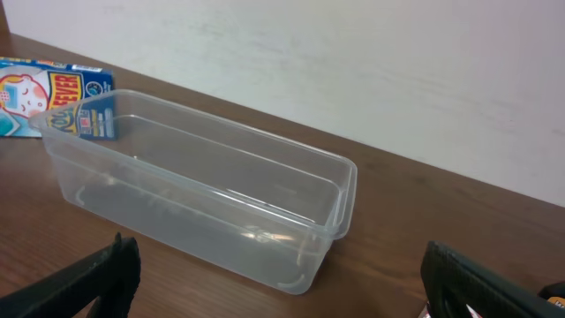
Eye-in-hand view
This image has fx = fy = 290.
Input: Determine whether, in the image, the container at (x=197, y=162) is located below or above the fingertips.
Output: above
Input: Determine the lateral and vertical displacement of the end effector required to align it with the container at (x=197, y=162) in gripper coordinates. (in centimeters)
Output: 11.3 centimeters left, 9.3 centimeters down
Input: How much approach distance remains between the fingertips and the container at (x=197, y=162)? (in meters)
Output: 0.274 meters
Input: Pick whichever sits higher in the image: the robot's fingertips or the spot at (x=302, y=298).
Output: the robot's fingertips
